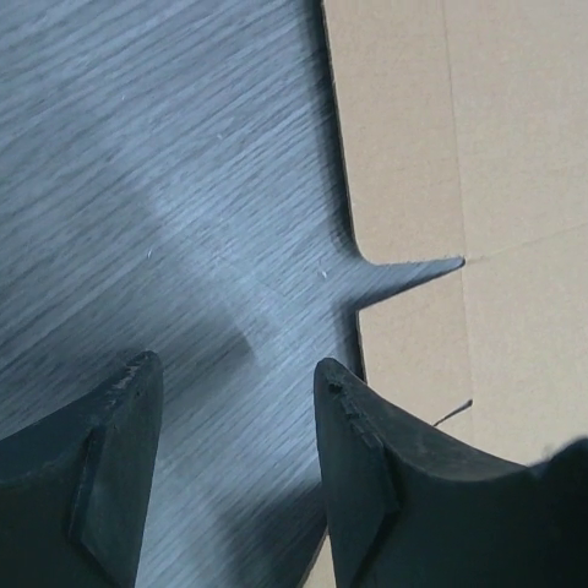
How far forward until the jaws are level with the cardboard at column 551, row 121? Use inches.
4.4

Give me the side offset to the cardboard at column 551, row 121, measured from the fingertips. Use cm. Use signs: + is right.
+13.0

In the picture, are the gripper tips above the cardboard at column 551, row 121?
no

